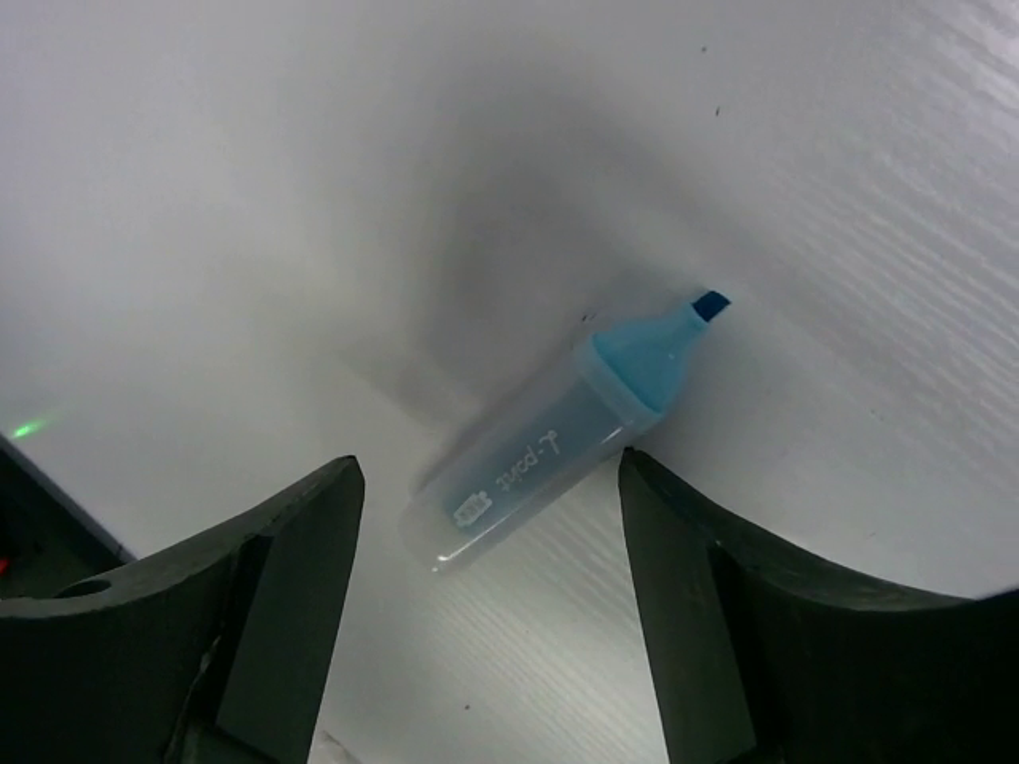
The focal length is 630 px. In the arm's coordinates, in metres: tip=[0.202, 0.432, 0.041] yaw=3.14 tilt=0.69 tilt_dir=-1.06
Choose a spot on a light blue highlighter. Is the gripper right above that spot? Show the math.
Light blue highlighter: pixel (616, 385)
Going straight down, the gripper lands at: (508, 451)
Offset right in the picture ≈ 0.029 m
Offset up in the picture ≈ 0.021 m
Picture right, in the arm's axes = (cos(yaw), sin(yaw)) = (cos(3.14), sin(3.14)) = (-1.000, 0.002)
Picture up, in the arm's axes = (-sin(yaw), cos(yaw)) = (-0.002, -1.000)
Move = offset right · picture right + offset up · picture up = 0.029 · (-1.000, 0.002) + 0.021 · (-0.002, -1.000) = (-0.029, -0.021) m
Target = tip + move = (0.202, 0.432) + (-0.029, -0.021) = (0.173, 0.411) m
Length of the move = √((-0.029)² + (-0.021)²) = 0.036 m
Lined up (within 0.02 m)? 0.036 ≥ 0.02, so no
